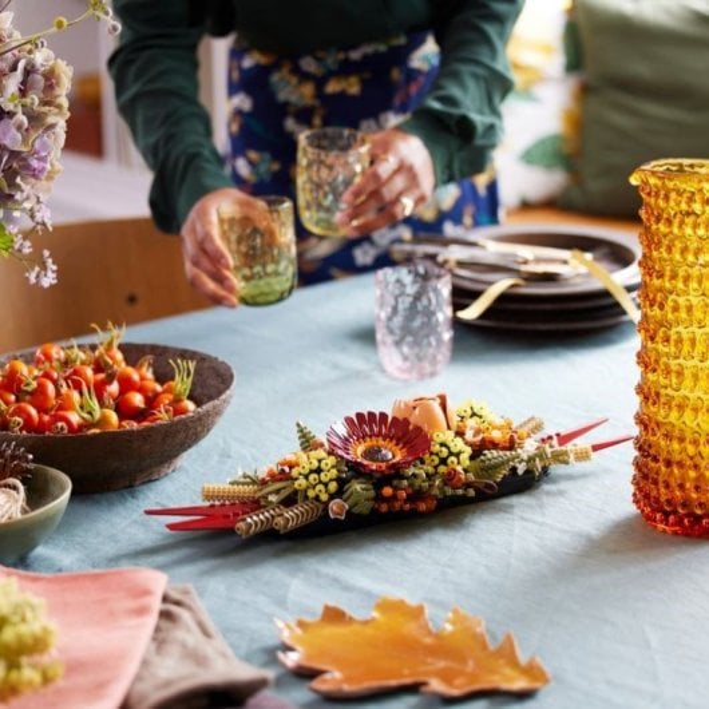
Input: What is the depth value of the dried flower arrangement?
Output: Around 1.60 m
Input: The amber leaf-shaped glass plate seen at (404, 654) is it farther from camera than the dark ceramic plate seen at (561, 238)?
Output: No
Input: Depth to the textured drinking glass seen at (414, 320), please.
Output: Around 1.98 m
